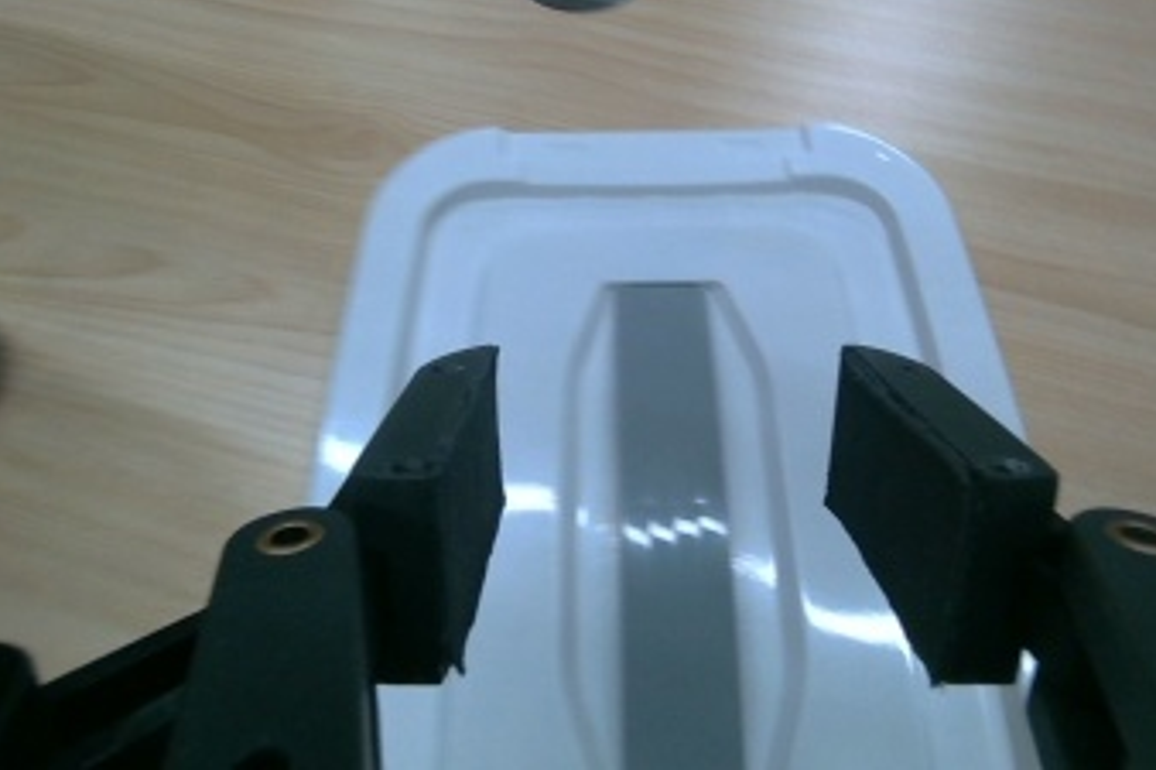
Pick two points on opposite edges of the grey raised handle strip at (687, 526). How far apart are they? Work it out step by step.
Actual span ≈ 2.5 cm
Endpoints: (620, 528), (726, 526)
Span in pixels = √((726 - 620)² + (528 - 526)²) = 106 px
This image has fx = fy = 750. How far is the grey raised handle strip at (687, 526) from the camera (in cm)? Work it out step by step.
Depth = focal length × actual span / span in pixels = 750 × 2.5 / 106 = 17.7 cm
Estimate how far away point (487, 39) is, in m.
0.263
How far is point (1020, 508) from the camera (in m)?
0.069
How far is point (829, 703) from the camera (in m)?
0.162
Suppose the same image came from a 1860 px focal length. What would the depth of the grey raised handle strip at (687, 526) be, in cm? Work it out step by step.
Depth = focal length × actual span / span in pixels = 1860 × 2.5 / 106 = 43.9 cm
